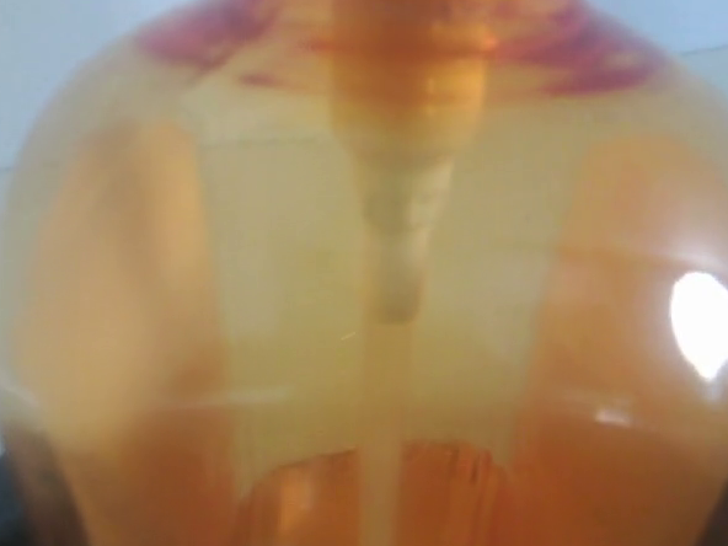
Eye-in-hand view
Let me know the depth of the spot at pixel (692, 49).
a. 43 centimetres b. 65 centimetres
a.
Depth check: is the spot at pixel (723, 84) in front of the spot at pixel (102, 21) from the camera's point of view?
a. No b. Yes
a.
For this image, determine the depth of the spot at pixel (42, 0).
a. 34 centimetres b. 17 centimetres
a.
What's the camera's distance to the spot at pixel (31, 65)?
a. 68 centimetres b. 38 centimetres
b.
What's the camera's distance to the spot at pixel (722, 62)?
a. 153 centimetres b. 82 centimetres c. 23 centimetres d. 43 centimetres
d.
